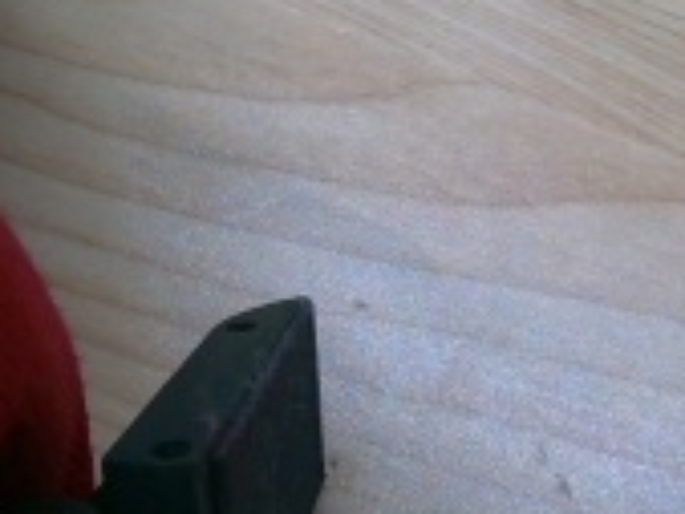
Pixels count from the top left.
### What depth does the camera see the spot at [618, 358] at (centimeters)?
~11.1 centimeters.

### I'd like the distance from the camera to the spot at [399, 321]. Answer in centimeters.
~11.9 centimeters.

### What's the length of the vector from the spot at [306, 123] to the spot at [618, 358] (centimeters)?
~6.1 centimeters.

### Depth reading at the spot at [306, 123] (centimeters)?
~14.1 centimeters.

### The spot at [504, 467] — depth (centimeters)?
~10.6 centimeters.

### Is the spot at [646, 277] nearer the camera than the spot at [83, 507] is? (yes/no)
No.

### What is the distance between the camera and the spot at [196, 248] (centimeters)?
~13.0 centimeters.

### The spot at [83, 507] to the spot at [646, 277], how far (centimeters)?
~8.1 centimeters.

